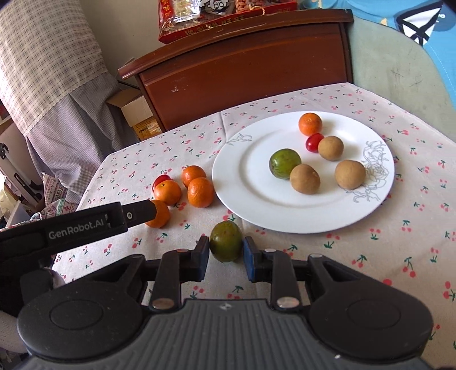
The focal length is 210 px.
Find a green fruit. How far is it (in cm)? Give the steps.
Position in the image: (226, 240)
Opposite edges: (225, 221), (227, 262)
Size in pixels = √((227 − 225)² + (262 − 221)²) = 41 px
Actual size ≈ 2.8 cm
Depth = focal length × actual size ÷ size in pixels = 210 × 2.8 ÷ 41 = 14.3 cm
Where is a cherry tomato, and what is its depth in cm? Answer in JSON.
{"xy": [313, 143], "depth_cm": 21.8}
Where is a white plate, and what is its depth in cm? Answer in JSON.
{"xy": [248, 196], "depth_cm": 20.0}
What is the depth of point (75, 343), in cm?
3.2
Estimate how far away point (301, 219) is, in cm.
16.2
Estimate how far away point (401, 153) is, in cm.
18.3
